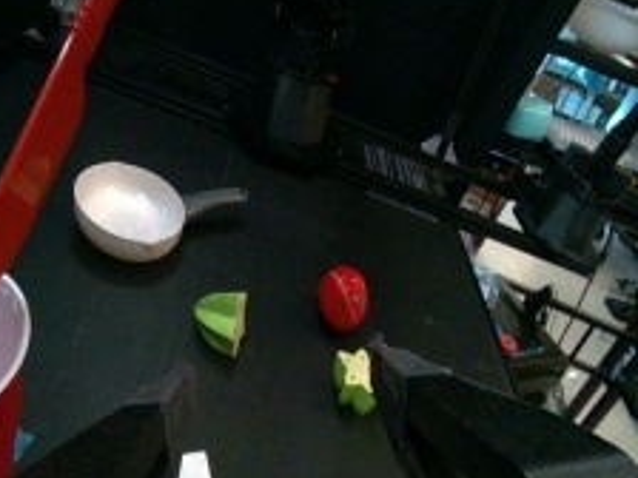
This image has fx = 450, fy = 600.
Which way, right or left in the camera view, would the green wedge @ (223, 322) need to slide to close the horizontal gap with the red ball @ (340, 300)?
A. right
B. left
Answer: A
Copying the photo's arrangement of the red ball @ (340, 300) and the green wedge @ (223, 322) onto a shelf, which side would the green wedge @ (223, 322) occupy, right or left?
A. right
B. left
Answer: B
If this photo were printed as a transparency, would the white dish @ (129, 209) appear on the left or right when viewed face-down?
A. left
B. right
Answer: B
